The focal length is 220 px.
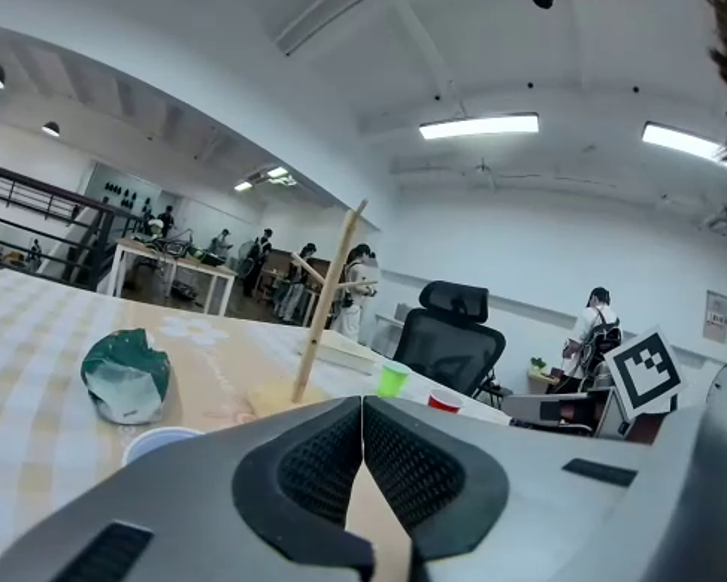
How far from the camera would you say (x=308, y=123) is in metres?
2.552

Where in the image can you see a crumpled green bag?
(124, 373)

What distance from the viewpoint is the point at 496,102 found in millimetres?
1967

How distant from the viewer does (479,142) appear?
8.641 ft

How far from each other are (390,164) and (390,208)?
0.819 metres

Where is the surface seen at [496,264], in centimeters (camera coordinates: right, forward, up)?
(198.9, 310.1, 38.9)

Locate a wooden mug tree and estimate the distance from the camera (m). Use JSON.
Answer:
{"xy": [329, 299], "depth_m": 0.352}

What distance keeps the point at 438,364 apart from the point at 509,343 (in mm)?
2531

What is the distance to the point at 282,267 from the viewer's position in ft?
15.729

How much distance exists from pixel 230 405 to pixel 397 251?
390.6cm

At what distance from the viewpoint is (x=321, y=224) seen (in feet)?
17.087

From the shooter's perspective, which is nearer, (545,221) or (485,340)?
(485,340)

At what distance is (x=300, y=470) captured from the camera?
6.3 cm

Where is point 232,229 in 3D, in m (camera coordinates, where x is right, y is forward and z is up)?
(-3.127, 4.829, 1.479)

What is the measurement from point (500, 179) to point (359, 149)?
7.536 ft

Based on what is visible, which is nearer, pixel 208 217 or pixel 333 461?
pixel 333 461

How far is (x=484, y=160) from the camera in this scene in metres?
2.810

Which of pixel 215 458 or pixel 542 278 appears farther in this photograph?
pixel 542 278

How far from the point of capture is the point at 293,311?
14.286ft
